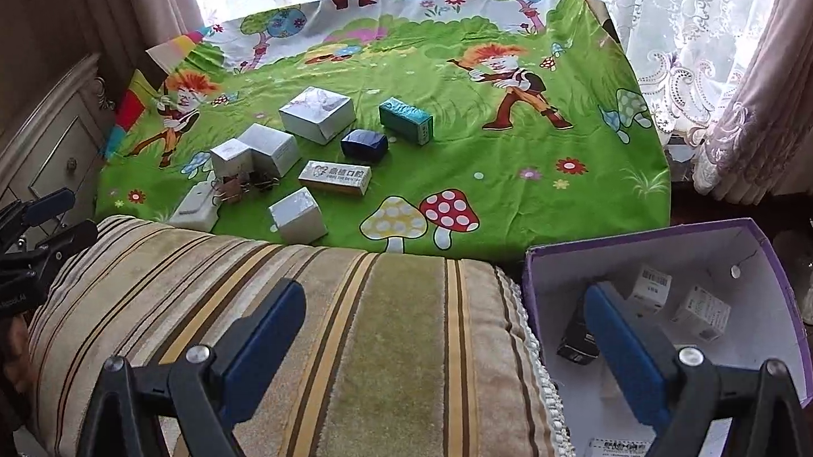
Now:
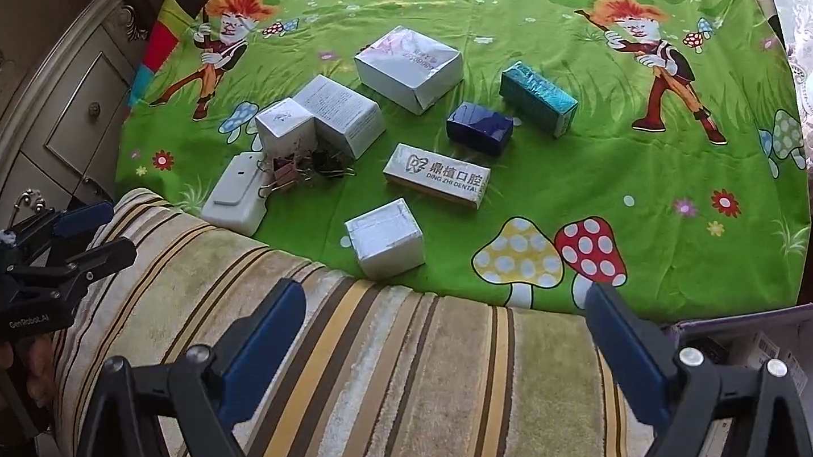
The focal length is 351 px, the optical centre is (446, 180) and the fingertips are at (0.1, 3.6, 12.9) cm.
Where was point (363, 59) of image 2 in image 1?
[285, 110]
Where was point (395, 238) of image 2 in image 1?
[298, 211]
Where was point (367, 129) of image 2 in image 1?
[288, 155]
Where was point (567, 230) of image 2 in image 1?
[428, 199]
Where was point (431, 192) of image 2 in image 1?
[330, 187]
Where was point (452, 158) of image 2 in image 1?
[345, 164]
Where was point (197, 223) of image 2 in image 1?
[165, 226]
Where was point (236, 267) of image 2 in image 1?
[187, 246]
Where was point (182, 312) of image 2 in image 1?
[138, 277]
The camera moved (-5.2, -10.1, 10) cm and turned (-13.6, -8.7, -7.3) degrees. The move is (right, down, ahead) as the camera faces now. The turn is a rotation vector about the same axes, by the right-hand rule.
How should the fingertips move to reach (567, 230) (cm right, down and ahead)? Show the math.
In image 1: (428, 199)
Lens distortion: small
Without the rotation = (428, 199) rotated by (13.6, 8.7, 7.3) degrees = (485, 116)
Disparity in y = 116 - 230 = -114 px
Pixels from centre = 116 - 180 = -64 px
Depth = (focal length * move down - pixels from centre * move ahead) / disparity = (351 * (-10.1) - (-64) * 10) / (-114) = (-3545.1 - (-640)) / (-114) = -2905.1 / (-114) = 25.5 cm
Right of the camera: about 9.2 cm
Down from the camera: about 3.8 cm
Offset = (right, down, depth) - fingertips = (9.2, 3.8, 25.5) - (0.1, 3.6, 12.9) = (9.1, 0.2, 12.6) cm
Between the fingers? no
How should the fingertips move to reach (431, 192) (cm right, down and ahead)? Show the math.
In image 1: (330, 187)
Lens distortion: small
Without the rotation = (330, 187) rotated by (13.6, 8.7, 7.3) degrees = (390, 92)
Disparity in y = 92 - 192 = -100 px
Pixels from centre = 92 - 180 = -88 px
Depth = (focal length * move down - pixels from centre * move ahead) / disparity = (351 * (-10.1) - (-88) * 10) / (-100) = (-3545.1 - (-880)) / (-100) = -2665.1 / (-100) = 26.7 cm
Right of the camera = (x - centre x) * depth / focal length = (431 - 446) * 26.7 / 351 = -1.1 cm
Down from the camera = (y - centre y) * depth / focal length = (192 - 180) * 26.7 / 351 = 0.9 cm
Offset = (right, down, depth) - fingertips = (-1.1, 0.9, 26.7) - (0.1, 3.6, 12.9) = (-1.2, -2.7, 13.8) cm
Between the fingers? no
